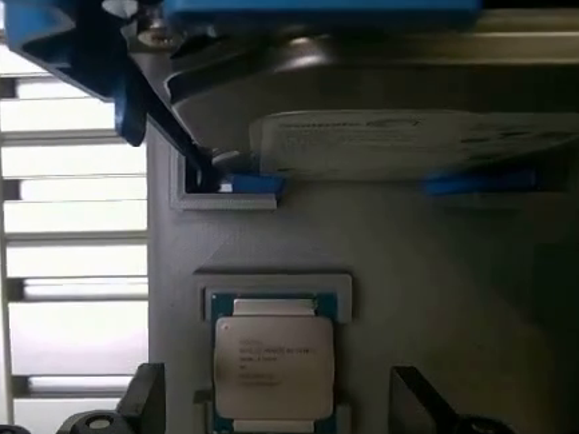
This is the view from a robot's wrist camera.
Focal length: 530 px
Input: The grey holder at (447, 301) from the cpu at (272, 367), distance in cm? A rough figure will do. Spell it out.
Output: seven centimetres
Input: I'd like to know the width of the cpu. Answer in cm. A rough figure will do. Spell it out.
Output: four centimetres
